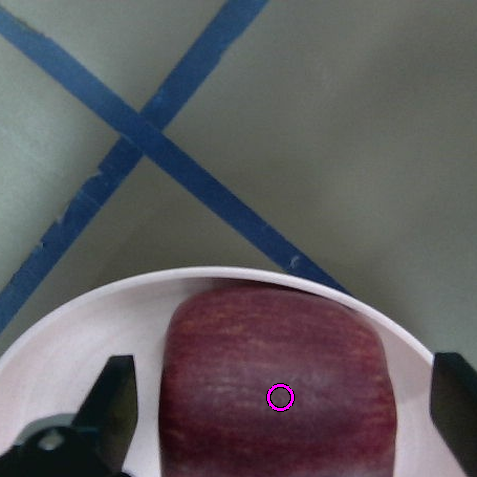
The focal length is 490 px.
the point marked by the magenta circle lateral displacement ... Left by 0.002 m.
